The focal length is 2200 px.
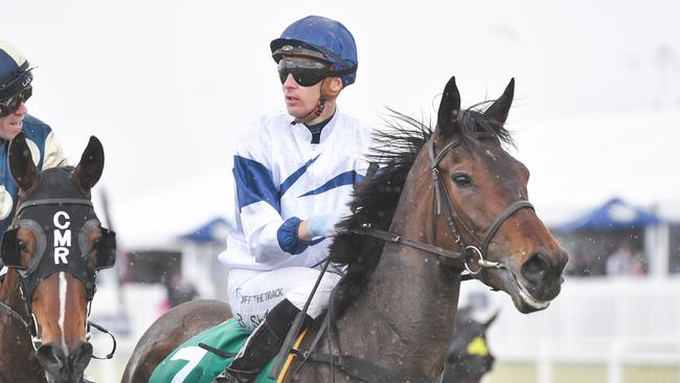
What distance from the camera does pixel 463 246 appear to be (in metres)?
9.29

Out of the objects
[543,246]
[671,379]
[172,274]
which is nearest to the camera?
[543,246]

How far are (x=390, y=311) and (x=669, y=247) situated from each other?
31.1 metres

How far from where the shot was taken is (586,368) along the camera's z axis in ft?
90.3

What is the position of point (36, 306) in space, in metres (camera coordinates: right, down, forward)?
(-1.27, 0.48, 9.18)

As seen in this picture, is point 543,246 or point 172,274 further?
point 172,274

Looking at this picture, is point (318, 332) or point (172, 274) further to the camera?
point (172, 274)

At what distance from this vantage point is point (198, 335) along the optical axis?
12001mm

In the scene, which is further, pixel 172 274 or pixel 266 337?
pixel 172 274

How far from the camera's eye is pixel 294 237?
1016 cm

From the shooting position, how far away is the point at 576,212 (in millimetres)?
41733

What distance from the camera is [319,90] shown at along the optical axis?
36.2 ft

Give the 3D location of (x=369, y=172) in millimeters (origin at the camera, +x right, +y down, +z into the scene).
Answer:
(141, -92, 10410)

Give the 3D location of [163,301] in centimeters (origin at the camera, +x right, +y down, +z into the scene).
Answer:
(-291, 182, 3626)

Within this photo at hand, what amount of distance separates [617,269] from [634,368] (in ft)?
44.3

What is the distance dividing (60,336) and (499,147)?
6.89 ft

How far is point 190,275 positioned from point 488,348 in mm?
28507

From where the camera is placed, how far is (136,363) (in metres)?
12.7

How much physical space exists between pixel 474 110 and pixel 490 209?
3.39 ft

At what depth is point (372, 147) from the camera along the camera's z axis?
10800 millimetres

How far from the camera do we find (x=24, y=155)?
962cm

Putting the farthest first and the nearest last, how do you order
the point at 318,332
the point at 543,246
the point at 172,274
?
the point at 172,274 > the point at 318,332 > the point at 543,246

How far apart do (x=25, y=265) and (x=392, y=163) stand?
1.86 metres
